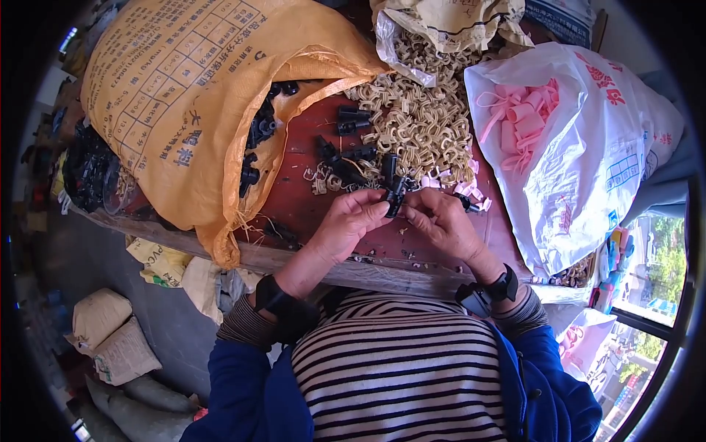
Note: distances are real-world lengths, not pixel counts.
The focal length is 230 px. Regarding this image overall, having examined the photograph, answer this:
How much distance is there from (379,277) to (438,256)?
109mm

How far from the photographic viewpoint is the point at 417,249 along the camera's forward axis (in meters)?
0.36

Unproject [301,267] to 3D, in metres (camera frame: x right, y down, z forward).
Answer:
(-0.069, 0.047, 0.270)

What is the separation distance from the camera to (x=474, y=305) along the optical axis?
286 millimetres

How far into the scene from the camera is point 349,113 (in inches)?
13.23

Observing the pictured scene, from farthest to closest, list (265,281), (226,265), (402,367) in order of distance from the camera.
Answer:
(226,265) → (265,281) → (402,367)

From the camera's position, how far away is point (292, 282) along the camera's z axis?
0.892ft

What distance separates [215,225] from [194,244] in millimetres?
86

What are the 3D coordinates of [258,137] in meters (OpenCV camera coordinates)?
(-0.156, -0.146, 0.314)

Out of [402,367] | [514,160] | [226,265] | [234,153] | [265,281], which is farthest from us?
[514,160]

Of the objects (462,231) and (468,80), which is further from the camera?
(468,80)

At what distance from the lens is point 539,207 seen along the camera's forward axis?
333 millimetres

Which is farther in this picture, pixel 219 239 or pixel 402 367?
pixel 219 239

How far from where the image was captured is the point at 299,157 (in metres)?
0.35

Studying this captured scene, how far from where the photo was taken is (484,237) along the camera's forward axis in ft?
1.20

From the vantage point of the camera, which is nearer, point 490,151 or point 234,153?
point 234,153

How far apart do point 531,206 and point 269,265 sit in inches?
18.62

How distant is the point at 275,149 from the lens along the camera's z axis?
349 millimetres

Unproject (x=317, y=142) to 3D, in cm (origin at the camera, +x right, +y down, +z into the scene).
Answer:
(-6.4, -14.2, 34.6)

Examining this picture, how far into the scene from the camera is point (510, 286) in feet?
0.83

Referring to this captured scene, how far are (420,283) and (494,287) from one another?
12.1 centimetres

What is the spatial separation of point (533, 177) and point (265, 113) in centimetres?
47.0

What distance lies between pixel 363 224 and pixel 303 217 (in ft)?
0.43
